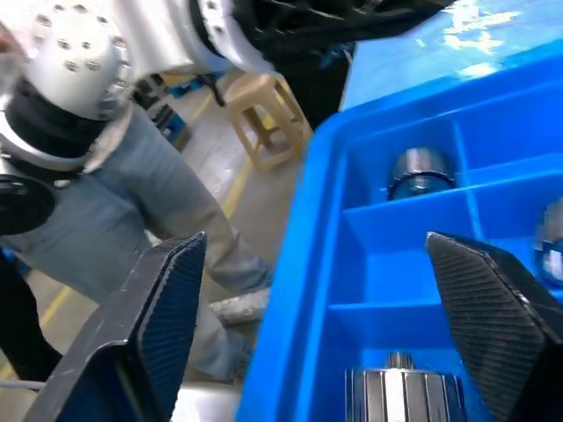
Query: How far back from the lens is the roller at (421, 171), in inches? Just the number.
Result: 6
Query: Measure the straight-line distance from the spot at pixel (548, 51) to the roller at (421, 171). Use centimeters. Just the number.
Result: 7
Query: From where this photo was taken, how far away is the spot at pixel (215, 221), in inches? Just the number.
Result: 35
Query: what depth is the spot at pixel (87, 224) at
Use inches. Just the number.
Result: 23
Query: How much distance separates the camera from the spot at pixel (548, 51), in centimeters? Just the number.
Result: 14
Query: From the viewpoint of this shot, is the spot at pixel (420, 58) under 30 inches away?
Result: Yes
